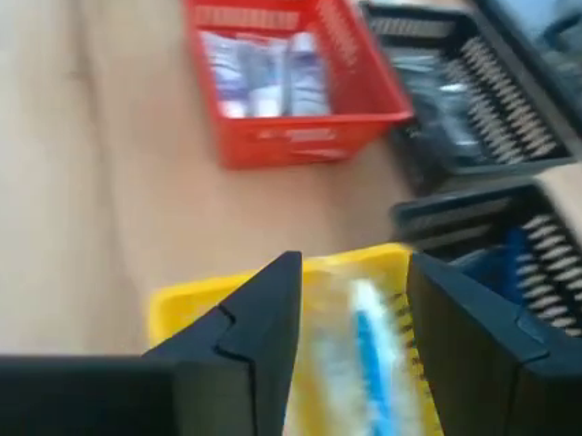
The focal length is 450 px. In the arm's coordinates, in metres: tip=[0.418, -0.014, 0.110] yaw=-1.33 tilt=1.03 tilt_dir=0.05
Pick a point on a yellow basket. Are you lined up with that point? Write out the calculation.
Yellow basket: at (191, 302)
Going straight down, the gripper lands at: (267, 386)
Gap right in the picture ≈ -0.040 m
Gap up in the picture ≈ 0.014 m
Picture right, in the arm's axes = (cos(yaw), sin(yaw)) = (cos(-1.33), sin(-1.33)) = (0.238, -0.971)
Picture up, in the arm's axes = (-sin(yaw), cos(yaw)) = (0.971, 0.238)
Move = gap right · picture right + gap up · picture up = -0.040 · (0.238, -0.971) + 0.014 · (0.971, 0.238) = (0.004, 0.042) m
Target = tip + move = (0.418, -0.014) + (0.004, 0.042) = (0.422, 0.028) m
Length of the move = √(0.004² + 0.042²) = 0.042 m
Lined up (within 0.02 m)? 0.042 ≥ 0.02, so no
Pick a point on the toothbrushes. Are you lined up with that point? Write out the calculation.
Toothbrushes: at (368, 335)
Going straight down, the gripper lands at: (267, 386)
Gap right in the picture ≈ 0.029 m
Gap up in the picture ≈ 0.009 m
Picture right, in the arm's axes = (cos(yaw), sin(yaw)) = (cos(-1.33), sin(-1.33)) = (0.238, -0.971)
Picture up, in the arm's axes = (-sin(yaw), cos(yaw)) = (0.971, 0.238)
Move = gap right · picture right + gap up · picture up = 0.029 · (0.238, -0.971) + 0.009 · (0.971, 0.238) = (0.016, -0.026) m
Target = tip + move = (0.418, -0.014) + (0.016, -0.026) = (0.434, -0.040) m
Length of the move = √(0.016² + (-0.026)²) = 0.031 m
Lined up (within 0.02 m)? 0.031 ≥ 0.02, so no
